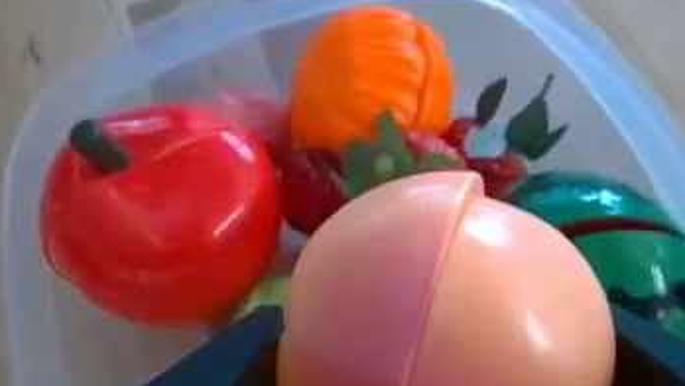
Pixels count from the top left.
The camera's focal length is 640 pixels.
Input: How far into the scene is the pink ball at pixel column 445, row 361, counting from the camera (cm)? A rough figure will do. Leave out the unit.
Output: 8
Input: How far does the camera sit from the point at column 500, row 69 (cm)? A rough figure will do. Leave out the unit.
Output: 23
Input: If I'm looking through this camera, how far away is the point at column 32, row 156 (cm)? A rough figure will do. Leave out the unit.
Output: 22
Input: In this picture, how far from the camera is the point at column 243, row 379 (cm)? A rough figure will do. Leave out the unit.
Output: 8
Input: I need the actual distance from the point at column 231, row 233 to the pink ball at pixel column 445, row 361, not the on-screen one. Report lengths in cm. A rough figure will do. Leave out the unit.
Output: 8
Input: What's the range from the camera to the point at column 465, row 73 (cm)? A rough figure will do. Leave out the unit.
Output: 23
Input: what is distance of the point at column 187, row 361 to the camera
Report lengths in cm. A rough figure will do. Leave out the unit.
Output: 8
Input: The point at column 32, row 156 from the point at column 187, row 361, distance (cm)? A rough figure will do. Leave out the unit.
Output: 17
